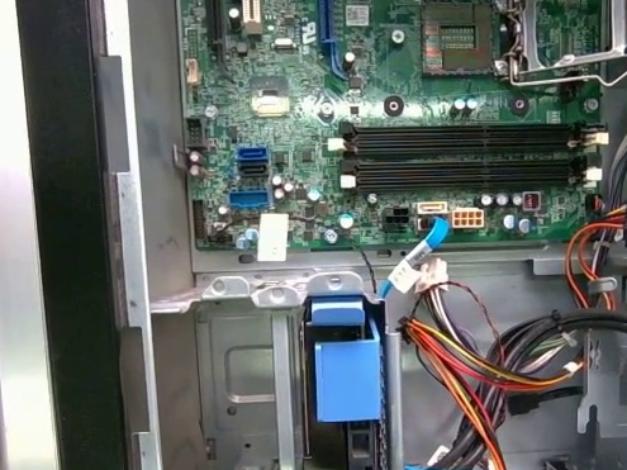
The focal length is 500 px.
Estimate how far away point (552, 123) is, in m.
0.30
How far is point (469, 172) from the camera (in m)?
0.29
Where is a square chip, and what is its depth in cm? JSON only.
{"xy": [459, 28], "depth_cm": 28.9}
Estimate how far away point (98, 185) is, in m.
0.14
